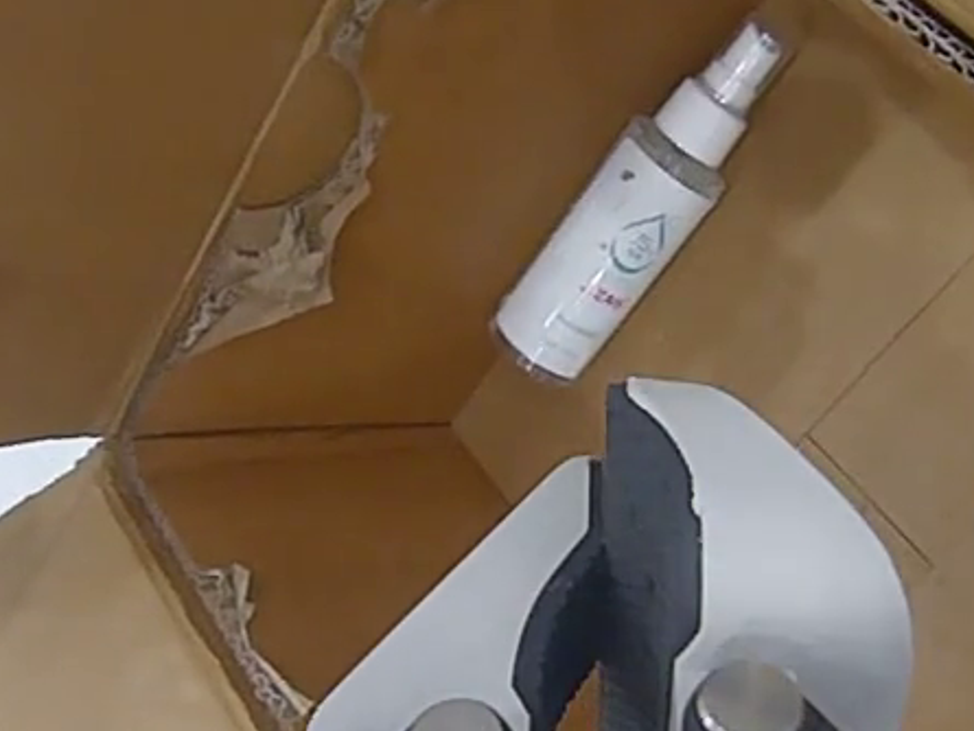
distance camera the white spray bottle
34.4 centimeters.
Quick check: width of the white spray bottle?
3.8 centimeters.
What would the white spray bottle measure tip to tip?
13.9 centimeters.
